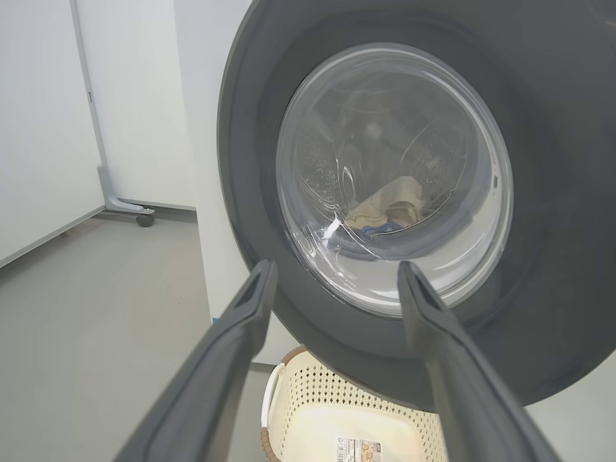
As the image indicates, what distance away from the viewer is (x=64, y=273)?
101.3 cm

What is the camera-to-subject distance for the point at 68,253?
3.679ft

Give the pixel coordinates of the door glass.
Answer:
(394,174)

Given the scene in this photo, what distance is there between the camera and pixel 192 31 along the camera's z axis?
0.406m

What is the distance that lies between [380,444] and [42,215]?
3.820ft

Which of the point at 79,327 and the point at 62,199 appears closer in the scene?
the point at 79,327

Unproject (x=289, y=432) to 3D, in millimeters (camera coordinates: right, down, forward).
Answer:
(-33, 362, 568)

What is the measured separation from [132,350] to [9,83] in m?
0.783

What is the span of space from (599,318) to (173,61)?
1169 mm

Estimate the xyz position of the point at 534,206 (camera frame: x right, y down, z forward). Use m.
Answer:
(0.173, -0.018, 0.222)

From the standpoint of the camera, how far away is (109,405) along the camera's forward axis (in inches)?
24.84

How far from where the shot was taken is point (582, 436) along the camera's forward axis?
551 mm

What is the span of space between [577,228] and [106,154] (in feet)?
4.598

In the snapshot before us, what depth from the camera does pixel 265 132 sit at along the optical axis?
0.434 meters

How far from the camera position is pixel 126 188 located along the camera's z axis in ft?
4.142

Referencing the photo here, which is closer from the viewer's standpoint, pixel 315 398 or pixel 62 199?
pixel 315 398

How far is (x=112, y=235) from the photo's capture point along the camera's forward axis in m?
1.236

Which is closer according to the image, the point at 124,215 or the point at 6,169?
the point at 6,169

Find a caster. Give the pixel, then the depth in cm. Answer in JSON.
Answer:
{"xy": [145, 219], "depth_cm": 128.9}
